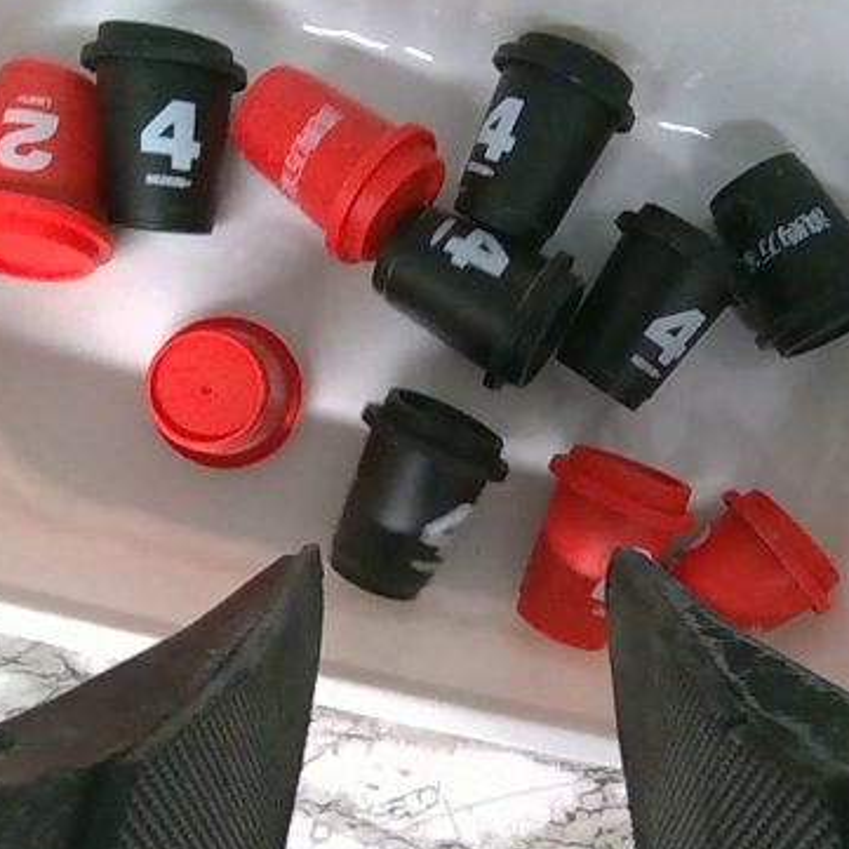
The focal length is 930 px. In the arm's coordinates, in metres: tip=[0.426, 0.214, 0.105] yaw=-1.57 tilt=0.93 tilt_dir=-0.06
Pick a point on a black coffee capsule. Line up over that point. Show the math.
Black coffee capsule: at (810, 283)
Where the gripper would land: (433, 557)
Offset right in the image ≈ 0.086 m
Offset up in the image ≈ 0.062 m
Image right, in the arm's axes = (cos(yaw), sin(yaw)) = (cos(-1.57), sin(-1.57)) = (0.001, -1.000)
Image up, in the arm's axes = (-sin(yaw), cos(yaw)) = (1.000, 0.001)
Move = offset right × image right + offset up × image up = 0.086 × (0.001, -1.000) + 0.062 × (1.000, 0.001) = (0.062, -0.086) m
New position = tip + move = (0.426, 0.214) + (0.062, -0.086) = (0.488, 0.128) m
Length of the move = √(0.062² + (-0.086)²) = 0.106 m
Lined up to begin with (within 0.02 m)? 0.106 ≥ 0.02, so no
